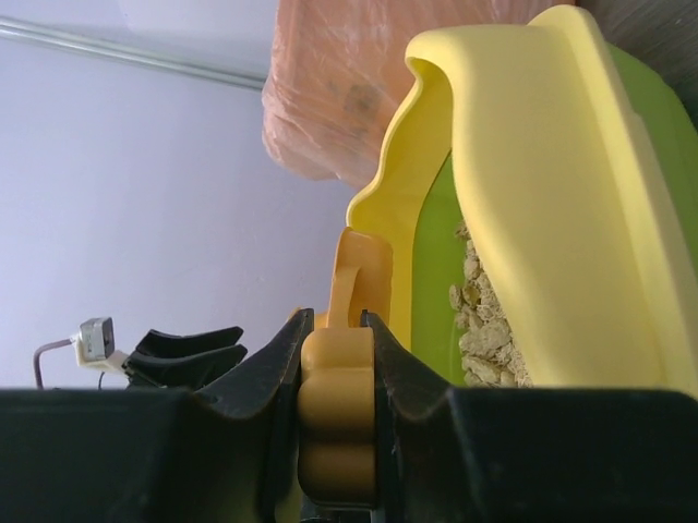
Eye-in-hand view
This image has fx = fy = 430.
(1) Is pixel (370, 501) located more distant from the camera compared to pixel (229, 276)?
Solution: no
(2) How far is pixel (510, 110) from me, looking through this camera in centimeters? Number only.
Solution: 19.9
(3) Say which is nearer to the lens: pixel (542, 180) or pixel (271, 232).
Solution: pixel (542, 180)
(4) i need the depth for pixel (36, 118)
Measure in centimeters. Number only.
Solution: 89.9
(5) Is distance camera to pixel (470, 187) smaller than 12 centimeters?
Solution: no
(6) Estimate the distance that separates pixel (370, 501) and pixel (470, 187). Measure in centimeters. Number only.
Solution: 13.1
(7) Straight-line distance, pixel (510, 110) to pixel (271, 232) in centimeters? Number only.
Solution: 78.4
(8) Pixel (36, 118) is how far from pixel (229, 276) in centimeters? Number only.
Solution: 52.8
